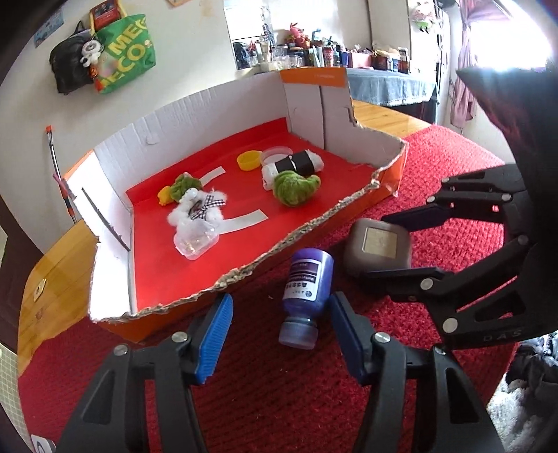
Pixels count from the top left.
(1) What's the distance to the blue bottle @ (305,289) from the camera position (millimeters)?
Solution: 113 mm
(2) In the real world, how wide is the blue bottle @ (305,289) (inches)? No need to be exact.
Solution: 1 in
